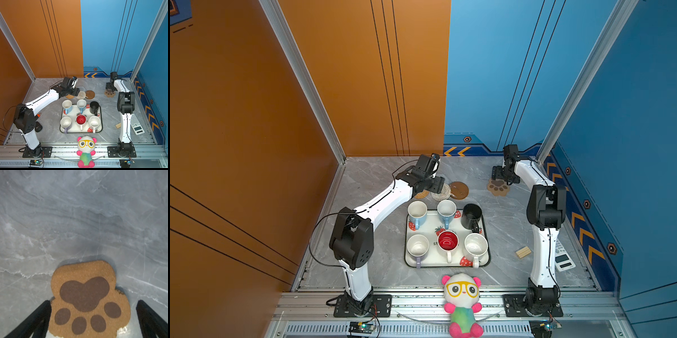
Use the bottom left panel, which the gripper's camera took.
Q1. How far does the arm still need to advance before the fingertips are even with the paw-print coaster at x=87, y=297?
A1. 2.7 centimetres

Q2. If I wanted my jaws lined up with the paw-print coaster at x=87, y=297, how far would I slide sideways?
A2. left 0.9 centimetres

